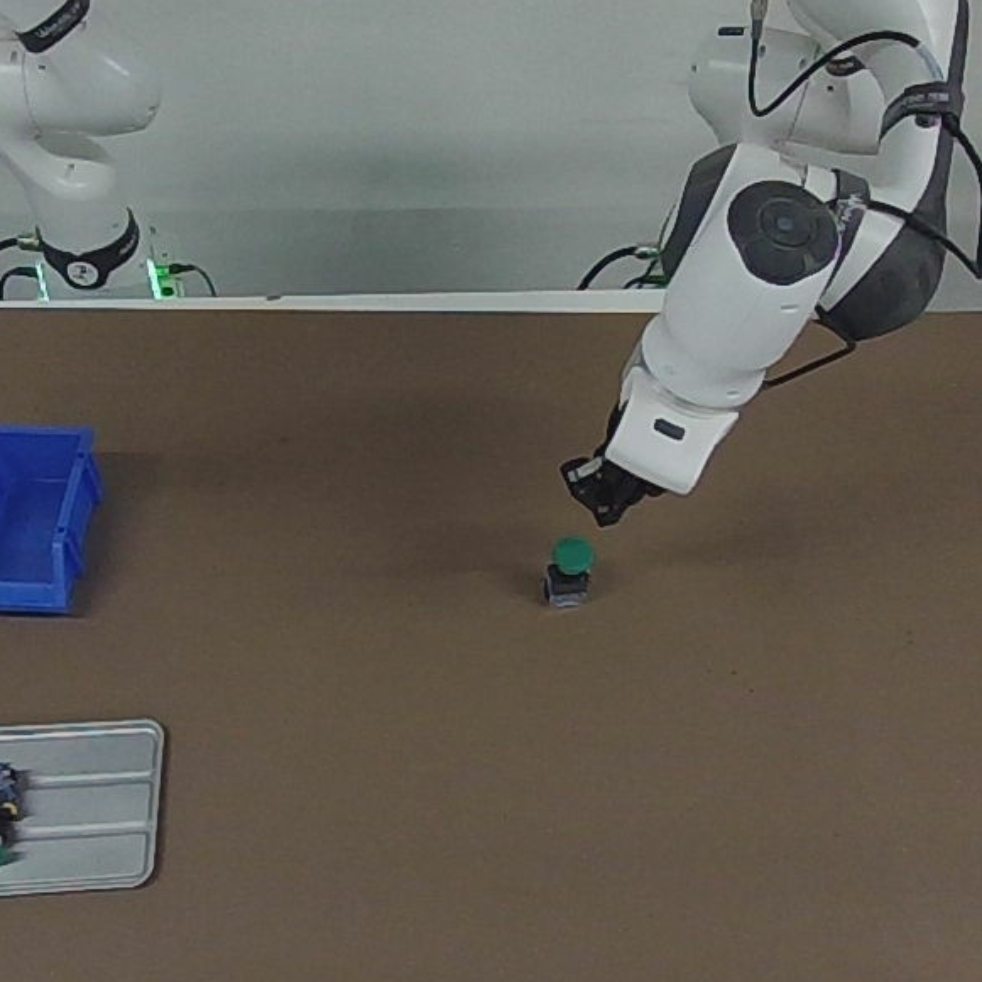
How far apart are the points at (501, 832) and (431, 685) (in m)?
0.15
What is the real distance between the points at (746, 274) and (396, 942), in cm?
56.8
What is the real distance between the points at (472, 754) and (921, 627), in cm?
45.4
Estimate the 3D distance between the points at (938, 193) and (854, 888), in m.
0.55
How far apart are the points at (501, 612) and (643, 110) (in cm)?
111.7
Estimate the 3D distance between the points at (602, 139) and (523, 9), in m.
0.28
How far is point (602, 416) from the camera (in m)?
1.15
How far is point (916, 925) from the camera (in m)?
0.84
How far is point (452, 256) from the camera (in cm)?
199.5
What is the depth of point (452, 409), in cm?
115.3
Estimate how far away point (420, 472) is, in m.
1.10
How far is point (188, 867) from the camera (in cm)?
85.8
